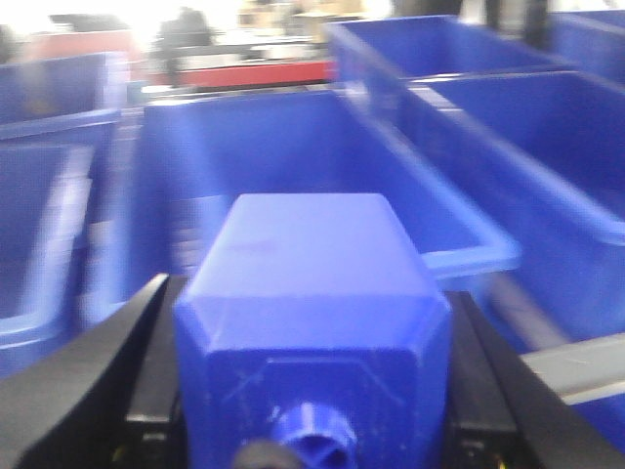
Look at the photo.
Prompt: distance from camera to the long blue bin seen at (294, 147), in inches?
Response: 31.7 inches

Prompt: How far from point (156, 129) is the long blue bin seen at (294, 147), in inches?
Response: 8.7 inches

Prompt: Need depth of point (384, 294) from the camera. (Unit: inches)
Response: 3.0 inches

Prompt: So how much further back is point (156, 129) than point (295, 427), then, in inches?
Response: 26.3 inches

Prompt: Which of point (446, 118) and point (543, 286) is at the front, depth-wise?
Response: Point (543, 286)

